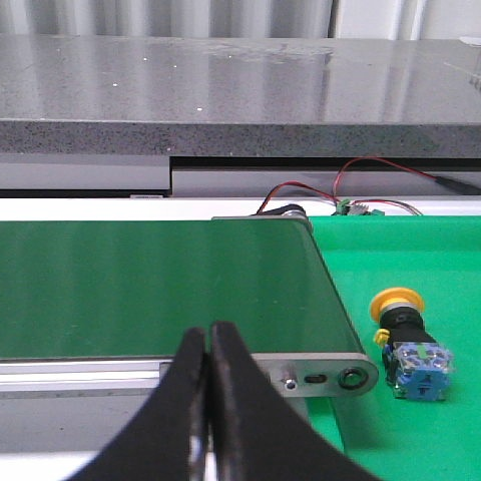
1. Distance the end effector must still advance to draw even with the green tray at pixel [479, 281]?
~0.296 metres
2. Is the green tray at pixel [479, 281] further left than the gripper is? Answer yes or no.
no
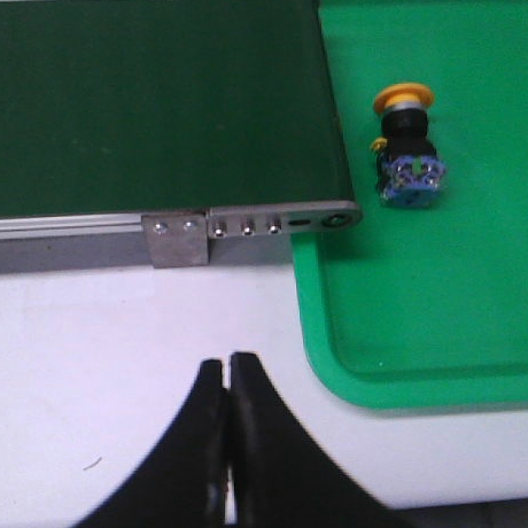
3. Distance the end effector must still advance to draw even with the button at pixel [406, 148]?
~0.248 metres
4. Is the button at pixel [406, 148] further left than the gripper is? Answer yes or no.
no
